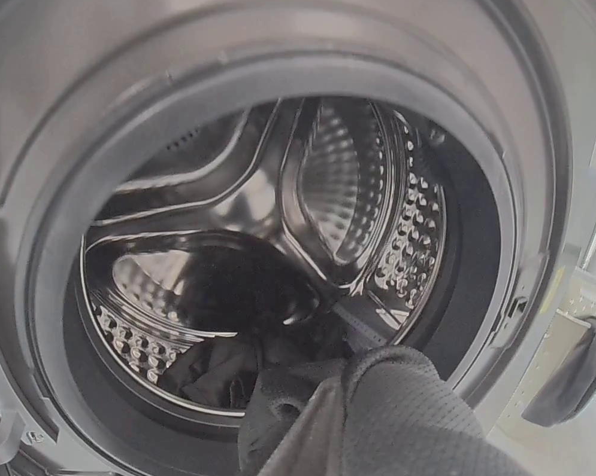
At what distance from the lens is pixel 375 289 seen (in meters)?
0.531

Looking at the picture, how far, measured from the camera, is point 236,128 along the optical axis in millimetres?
387

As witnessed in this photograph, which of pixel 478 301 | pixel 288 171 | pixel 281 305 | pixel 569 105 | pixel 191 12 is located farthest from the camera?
pixel 281 305

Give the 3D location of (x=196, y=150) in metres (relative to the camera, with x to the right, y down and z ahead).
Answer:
(-0.131, -0.109, 0.384)

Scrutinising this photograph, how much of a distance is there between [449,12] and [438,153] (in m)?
0.098

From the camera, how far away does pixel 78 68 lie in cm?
9.1

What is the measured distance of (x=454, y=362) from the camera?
248 mm

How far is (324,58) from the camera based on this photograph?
11.2cm

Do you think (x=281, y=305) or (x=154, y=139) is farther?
(x=281, y=305)

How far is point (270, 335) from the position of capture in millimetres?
445

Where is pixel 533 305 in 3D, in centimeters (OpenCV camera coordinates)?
(23.1, 7.2, 25.3)

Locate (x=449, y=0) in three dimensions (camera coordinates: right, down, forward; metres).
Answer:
(0.071, -0.119, 0.116)

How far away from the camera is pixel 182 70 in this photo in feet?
0.332

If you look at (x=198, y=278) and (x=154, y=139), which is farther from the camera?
(x=198, y=278)

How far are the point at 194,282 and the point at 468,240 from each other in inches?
15.29

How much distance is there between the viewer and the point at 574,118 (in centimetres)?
16.8

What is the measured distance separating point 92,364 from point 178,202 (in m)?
0.260

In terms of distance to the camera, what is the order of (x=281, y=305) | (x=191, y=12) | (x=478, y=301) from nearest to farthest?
(x=191, y=12), (x=478, y=301), (x=281, y=305)

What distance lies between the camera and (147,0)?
3.48 inches

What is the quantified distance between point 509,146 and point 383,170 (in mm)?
315

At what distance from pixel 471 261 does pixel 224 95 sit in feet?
0.757

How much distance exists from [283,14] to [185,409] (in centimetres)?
29.4

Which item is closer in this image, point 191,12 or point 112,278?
point 191,12
